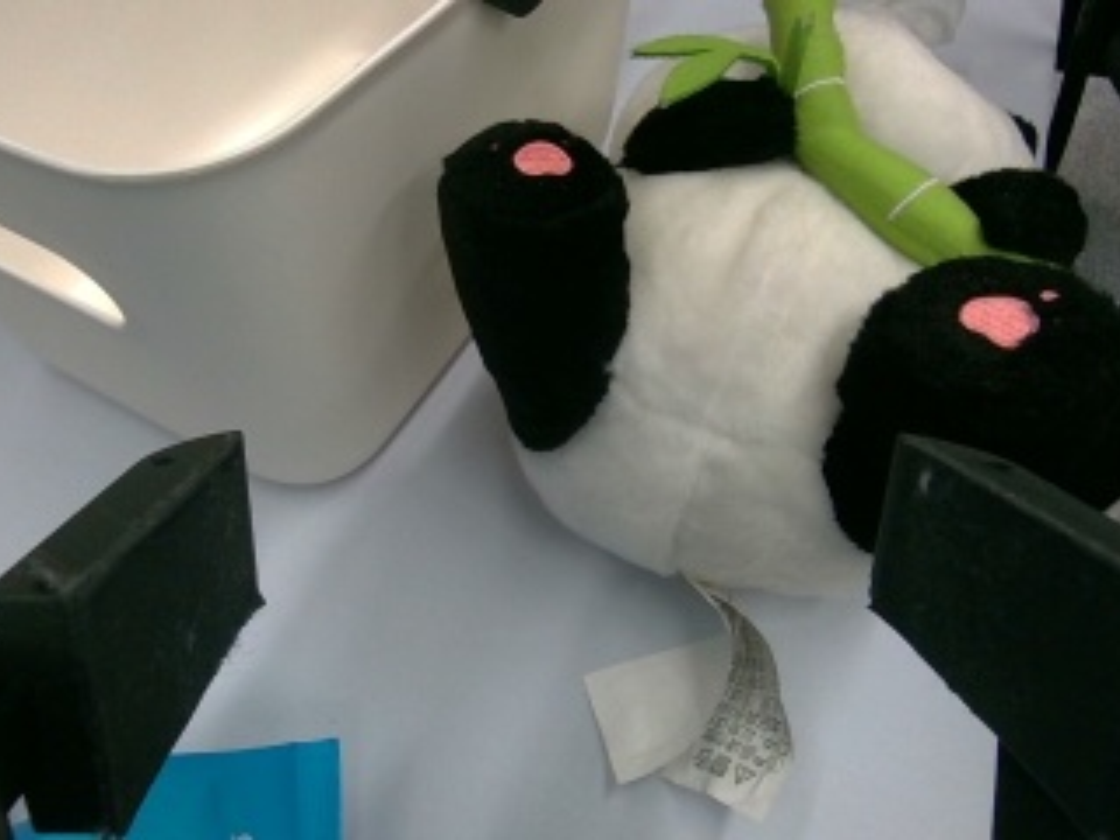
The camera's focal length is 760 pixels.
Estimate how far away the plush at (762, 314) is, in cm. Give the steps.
Actual span ~ 14.8 cm
Opposite edges: (507, 408), (1076, 199)
Span in the image = sqrt((1076 - 507)**2 + (408 - 199)**2) = 606 px
Depth = focal length * actual span / span in the image = 760 * 14.8 / 606 = 18.6 cm
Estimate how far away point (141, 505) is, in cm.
7.7
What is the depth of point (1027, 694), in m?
0.07
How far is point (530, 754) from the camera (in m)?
0.22
